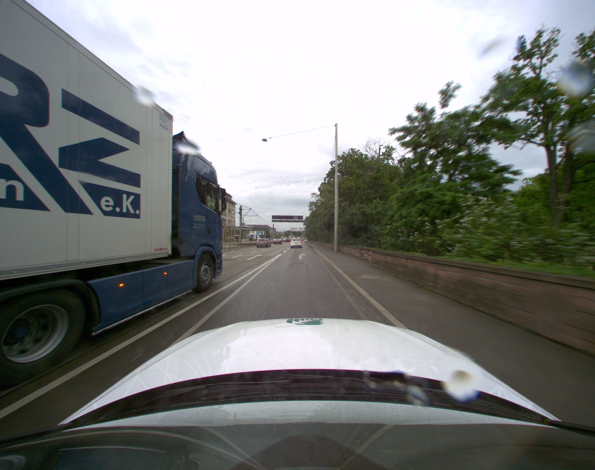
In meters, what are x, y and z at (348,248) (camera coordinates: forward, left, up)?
(17.36, -3.62, -1.11)

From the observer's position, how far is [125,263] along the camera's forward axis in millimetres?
3520

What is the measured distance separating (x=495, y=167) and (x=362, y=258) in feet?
25.8

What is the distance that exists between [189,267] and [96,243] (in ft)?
8.43

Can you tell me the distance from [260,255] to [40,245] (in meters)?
15.1

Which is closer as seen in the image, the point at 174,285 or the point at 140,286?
the point at 140,286

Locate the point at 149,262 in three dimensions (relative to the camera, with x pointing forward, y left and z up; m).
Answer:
(4.19, 2.87, -0.53)

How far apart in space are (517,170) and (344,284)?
36.5 feet

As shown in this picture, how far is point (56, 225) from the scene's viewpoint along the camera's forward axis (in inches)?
102

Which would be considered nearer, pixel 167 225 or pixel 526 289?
pixel 526 289

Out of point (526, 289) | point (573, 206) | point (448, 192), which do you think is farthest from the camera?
point (573, 206)

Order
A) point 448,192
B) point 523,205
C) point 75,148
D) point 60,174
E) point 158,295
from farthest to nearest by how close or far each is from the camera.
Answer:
1. point 523,205
2. point 448,192
3. point 158,295
4. point 75,148
5. point 60,174

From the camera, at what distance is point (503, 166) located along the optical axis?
34.7 ft

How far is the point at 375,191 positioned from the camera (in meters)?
25.6

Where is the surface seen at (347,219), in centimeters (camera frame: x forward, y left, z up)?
(1904, -392, 121)

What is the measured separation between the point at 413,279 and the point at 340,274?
2.67 metres

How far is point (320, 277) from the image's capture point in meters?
8.16

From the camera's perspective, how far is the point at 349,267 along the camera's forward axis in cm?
966

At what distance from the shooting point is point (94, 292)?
3101 mm

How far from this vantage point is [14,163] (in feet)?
7.39

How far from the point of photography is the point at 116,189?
3355mm

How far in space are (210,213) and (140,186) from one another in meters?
2.84

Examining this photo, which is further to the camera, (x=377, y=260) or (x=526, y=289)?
(x=377, y=260)
